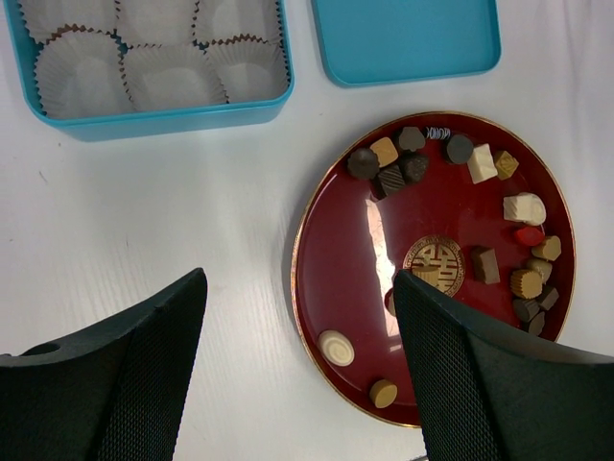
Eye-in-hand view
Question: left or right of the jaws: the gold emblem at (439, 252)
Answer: right

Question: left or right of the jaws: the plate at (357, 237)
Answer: right

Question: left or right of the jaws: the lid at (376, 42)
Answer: right

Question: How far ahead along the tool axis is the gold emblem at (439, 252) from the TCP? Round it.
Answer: ~14 cm

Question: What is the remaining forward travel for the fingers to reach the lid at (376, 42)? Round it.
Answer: ~28 cm

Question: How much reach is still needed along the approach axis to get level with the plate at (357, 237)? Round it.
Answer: ~14 cm

